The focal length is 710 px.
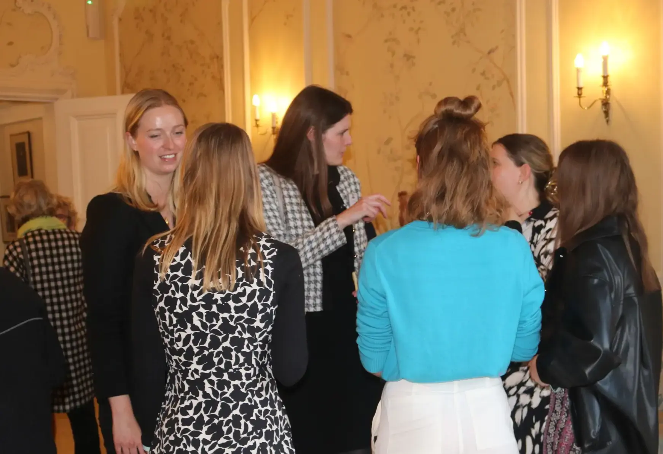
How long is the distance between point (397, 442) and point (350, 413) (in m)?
0.91

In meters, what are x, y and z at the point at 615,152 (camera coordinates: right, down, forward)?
(0.87, -0.23, 2.18)

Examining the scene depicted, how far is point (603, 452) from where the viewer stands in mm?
2119

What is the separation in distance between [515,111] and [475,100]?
2969 millimetres

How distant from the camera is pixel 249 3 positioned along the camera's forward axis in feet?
20.6

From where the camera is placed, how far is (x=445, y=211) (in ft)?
5.73

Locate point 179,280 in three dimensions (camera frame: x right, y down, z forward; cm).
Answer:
(-35, 12, 165)

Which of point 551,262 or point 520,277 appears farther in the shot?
point 551,262

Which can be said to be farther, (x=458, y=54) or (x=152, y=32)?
(x=152, y=32)

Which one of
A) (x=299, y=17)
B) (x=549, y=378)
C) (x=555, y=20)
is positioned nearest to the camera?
(x=549, y=378)

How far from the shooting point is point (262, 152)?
625 centimetres

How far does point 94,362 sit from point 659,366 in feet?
5.61

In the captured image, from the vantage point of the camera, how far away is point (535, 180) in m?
2.77

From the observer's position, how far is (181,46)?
695 cm

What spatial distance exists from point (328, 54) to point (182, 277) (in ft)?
14.0

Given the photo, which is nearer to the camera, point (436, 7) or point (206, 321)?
point (206, 321)

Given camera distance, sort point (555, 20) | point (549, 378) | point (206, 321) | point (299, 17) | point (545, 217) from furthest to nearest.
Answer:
point (299, 17), point (555, 20), point (545, 217), point (549, 378), point (206, 321)

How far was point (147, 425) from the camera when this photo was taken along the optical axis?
183 cm

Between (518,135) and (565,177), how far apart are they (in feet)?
2.22

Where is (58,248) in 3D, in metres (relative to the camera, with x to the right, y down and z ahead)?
(-1.41, 0.11, 3.68)

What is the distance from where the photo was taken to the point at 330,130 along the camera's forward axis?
2693 millimetres

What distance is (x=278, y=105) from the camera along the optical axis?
608 cm

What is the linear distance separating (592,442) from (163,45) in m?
6.08
